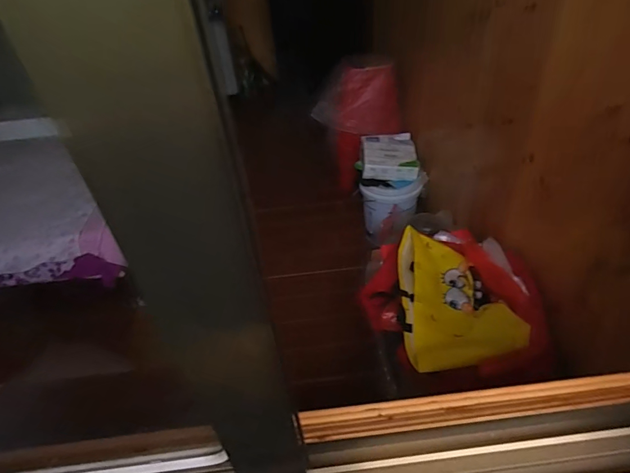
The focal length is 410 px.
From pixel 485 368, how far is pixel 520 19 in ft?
3.04

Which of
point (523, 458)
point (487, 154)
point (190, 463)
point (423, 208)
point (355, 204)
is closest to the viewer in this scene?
point (190, 463)

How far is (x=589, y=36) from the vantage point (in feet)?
2.70

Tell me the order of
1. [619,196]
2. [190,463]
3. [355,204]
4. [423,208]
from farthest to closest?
[355,204]
[423,208]
[619,196]
[190,463]

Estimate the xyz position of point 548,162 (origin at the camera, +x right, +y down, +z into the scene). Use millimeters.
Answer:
(605, -191, 1030)

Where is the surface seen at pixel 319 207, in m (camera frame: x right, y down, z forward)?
(0.034, -0.171, 2.402)

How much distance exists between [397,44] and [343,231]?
3.539 feet

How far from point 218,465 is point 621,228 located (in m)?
0.88

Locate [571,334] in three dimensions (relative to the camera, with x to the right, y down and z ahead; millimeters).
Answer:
(630, 240, 972)

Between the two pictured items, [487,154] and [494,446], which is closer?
[494,446]

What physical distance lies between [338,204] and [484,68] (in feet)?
3.84

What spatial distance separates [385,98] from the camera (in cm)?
231.9

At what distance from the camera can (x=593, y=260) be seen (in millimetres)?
890

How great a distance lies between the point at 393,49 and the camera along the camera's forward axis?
2246mm

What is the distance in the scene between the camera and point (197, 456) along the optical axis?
0.32 meters

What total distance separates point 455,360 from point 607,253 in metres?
0.42

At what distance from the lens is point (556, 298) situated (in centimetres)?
103.4

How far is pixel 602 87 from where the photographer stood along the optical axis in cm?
80.9

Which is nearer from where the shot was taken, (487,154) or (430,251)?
(430,251)

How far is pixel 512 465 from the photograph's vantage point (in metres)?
0.36

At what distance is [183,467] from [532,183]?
110.0 centimetres

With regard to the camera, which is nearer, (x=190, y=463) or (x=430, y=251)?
(x=190, y=463)

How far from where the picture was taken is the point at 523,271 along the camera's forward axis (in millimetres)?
1191
